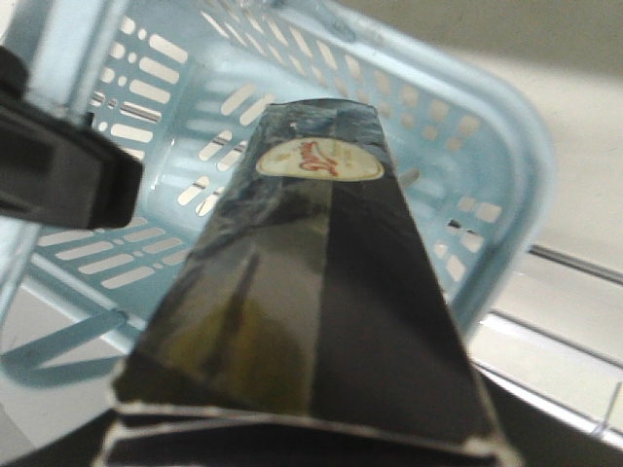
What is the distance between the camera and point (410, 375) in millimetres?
66

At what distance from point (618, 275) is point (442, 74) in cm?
21.4

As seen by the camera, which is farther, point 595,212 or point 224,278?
point 595,212

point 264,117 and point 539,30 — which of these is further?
point 539,30

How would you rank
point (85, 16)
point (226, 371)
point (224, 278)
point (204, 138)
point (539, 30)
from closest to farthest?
point (226, 371), point (224, 278), point (85, 16), point (539, 30), point (204, 138)

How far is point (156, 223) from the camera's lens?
0.372 metres

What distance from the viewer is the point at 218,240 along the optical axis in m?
0.096

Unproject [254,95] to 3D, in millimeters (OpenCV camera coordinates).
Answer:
(-42, -90, 355)

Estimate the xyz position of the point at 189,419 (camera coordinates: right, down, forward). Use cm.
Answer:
(-1.7, 2.8, 6.6)

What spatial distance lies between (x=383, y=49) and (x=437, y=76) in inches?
0.91

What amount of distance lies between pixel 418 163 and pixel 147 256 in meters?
0.194

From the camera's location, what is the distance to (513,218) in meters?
0.196

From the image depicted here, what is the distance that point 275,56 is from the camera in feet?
1.009

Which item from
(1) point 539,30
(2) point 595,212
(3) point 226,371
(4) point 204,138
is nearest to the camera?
(3) point 226,371

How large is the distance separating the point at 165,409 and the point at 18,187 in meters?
0.078

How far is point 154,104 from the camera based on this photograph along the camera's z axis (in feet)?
1.167

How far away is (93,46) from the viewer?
0.121m

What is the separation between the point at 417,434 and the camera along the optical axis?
63mm

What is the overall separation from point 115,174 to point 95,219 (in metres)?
0.012

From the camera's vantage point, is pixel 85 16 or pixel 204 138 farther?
pixel 204 138

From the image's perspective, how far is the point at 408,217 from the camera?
0.104 meters

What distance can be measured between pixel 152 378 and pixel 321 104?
0.129m

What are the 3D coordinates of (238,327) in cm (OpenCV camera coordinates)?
(-1.0, 1.5, 6.7)
